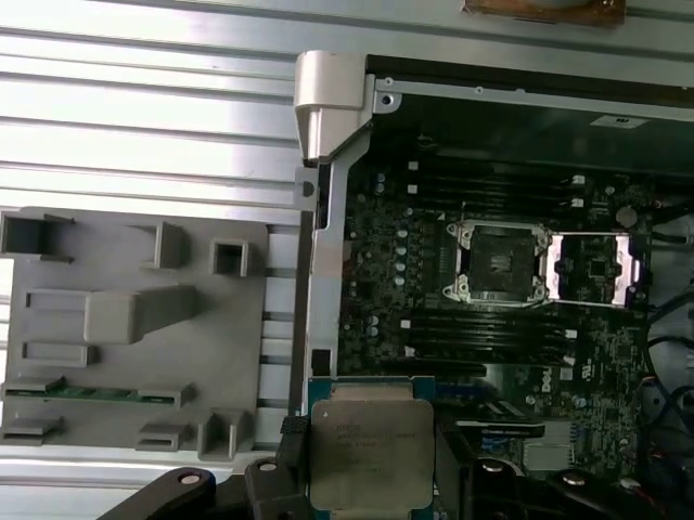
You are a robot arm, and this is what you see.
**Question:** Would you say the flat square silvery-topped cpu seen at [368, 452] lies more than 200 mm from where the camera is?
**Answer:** no

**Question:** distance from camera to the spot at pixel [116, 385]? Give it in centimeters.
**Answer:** approx. 37.7 cm

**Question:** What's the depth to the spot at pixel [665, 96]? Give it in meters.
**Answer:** approx. 0.238 m

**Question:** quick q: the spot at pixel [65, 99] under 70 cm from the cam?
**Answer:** yes

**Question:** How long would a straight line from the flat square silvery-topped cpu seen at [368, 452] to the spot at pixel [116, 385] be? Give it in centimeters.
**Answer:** approx. 31.4 cm

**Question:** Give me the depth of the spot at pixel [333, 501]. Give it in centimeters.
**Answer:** approx. 14.7 cm

